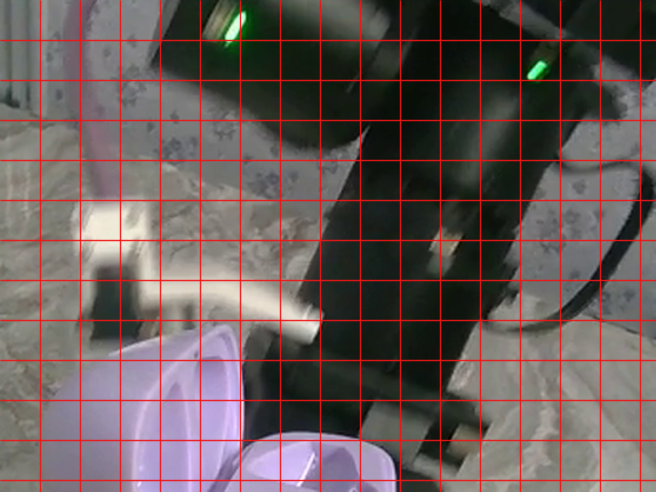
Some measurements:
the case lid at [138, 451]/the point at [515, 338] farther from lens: the point at [515, 338]
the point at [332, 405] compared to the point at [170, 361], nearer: the point at [170, 361]
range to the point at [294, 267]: 24.7 in
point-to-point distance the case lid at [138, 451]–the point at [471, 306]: 6.9 in
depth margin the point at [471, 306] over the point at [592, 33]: 1.3 in
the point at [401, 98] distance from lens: 8.9 in
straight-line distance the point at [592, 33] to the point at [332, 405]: 4.5 in
